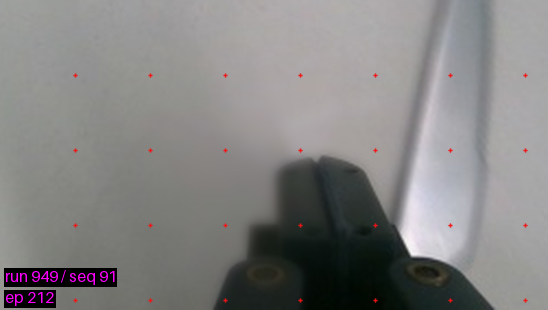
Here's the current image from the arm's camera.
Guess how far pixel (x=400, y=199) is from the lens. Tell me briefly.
Roughly 0.128 meters.
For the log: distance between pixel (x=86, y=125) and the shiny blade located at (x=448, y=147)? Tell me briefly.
Somewhere around 0.103 meters.
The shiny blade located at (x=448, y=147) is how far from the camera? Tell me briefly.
The shiny blade located at (x=448, y=147) sits about 0.128 meters away.
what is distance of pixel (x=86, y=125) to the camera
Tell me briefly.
I'd estimate 0.140 meters.
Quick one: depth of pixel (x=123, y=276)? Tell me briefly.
That's 0.132 meters.
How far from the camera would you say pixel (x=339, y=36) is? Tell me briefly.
I'd estimate 0.135 meters.
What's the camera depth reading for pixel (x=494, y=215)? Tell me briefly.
About 0.125 meters from the camera.
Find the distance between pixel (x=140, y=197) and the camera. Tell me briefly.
Somewhere near 0.135 meters.
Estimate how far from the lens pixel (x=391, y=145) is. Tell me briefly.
Estimated at 0.130 meters.
